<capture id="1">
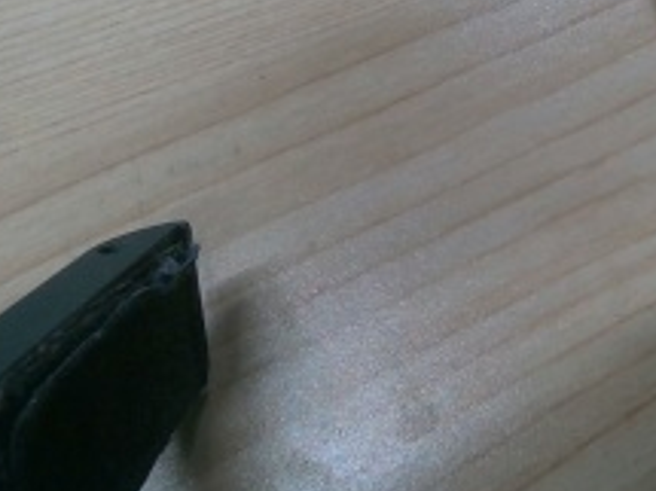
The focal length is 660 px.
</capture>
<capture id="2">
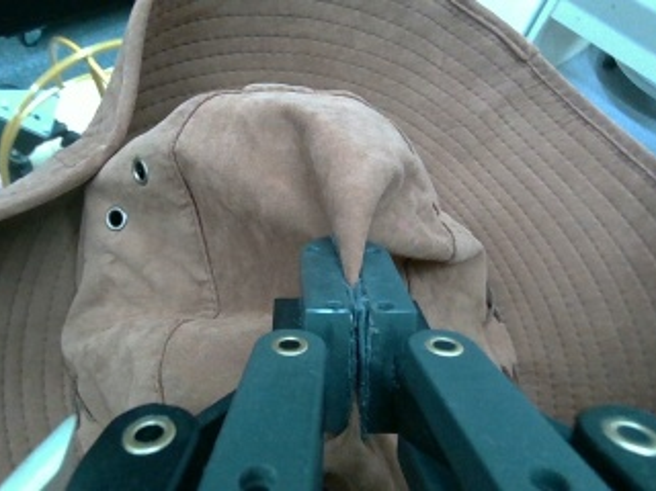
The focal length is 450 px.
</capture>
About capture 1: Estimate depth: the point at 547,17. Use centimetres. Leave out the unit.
13.3

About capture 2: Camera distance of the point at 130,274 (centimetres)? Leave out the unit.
15.7

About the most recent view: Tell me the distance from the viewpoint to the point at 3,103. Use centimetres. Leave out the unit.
36.0

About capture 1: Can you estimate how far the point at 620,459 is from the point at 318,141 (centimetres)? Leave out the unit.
7.8

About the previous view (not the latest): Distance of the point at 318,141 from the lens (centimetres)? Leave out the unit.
13.1

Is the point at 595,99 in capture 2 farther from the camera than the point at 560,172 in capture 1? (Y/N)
Y

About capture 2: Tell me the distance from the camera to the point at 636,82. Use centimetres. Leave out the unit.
172.1

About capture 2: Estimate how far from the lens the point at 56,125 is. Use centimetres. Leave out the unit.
43.7

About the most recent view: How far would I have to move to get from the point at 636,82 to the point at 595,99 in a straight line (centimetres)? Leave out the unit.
15.7

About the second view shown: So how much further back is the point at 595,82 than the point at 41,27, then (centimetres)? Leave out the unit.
45.2

